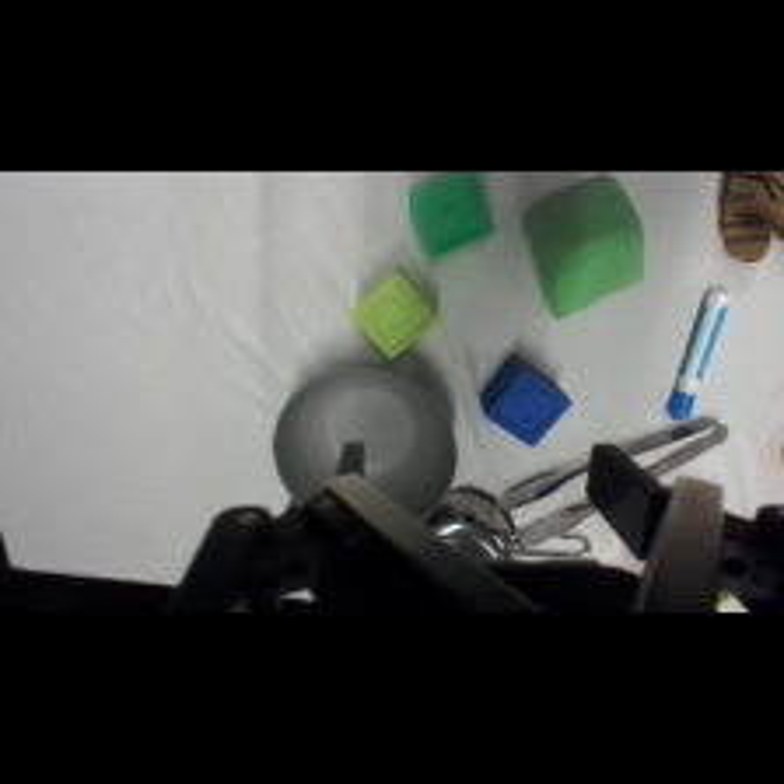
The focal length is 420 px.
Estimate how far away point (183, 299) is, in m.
0.423
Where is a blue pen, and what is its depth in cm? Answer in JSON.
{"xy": [701, 355], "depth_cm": 38.4}
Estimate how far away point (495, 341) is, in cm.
41.2
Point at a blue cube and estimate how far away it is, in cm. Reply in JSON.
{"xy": [526, 397], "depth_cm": 37.8}
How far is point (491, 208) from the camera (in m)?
0.374
